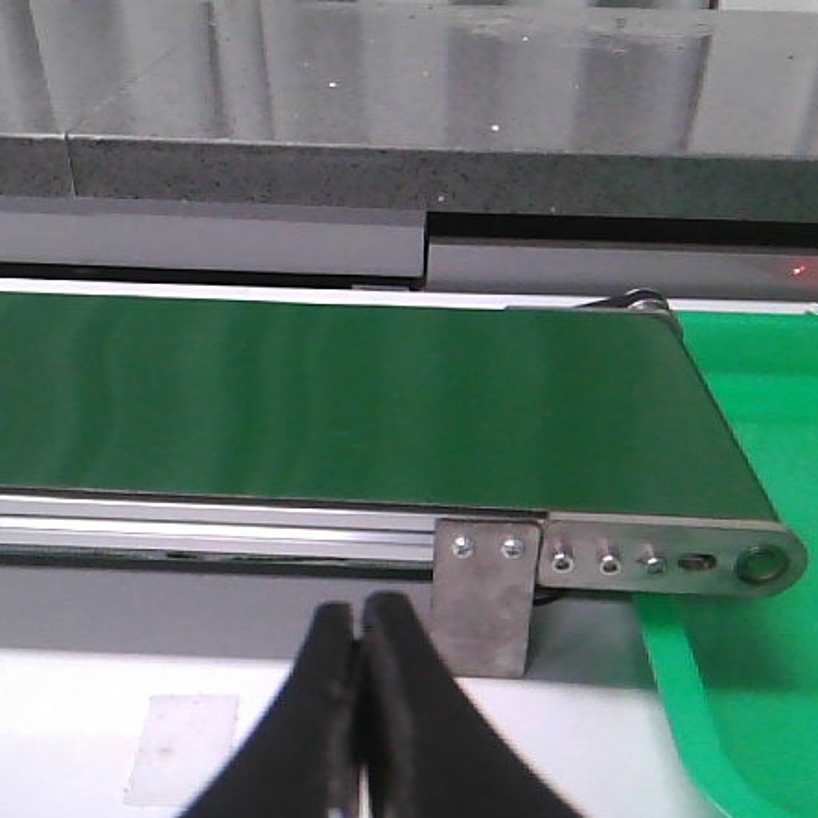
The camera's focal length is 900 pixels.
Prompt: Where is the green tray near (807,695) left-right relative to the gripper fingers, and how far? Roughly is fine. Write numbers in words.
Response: six inches to the right

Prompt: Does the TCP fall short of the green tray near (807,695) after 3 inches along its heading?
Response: yes

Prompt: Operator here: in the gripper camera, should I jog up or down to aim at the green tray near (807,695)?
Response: down

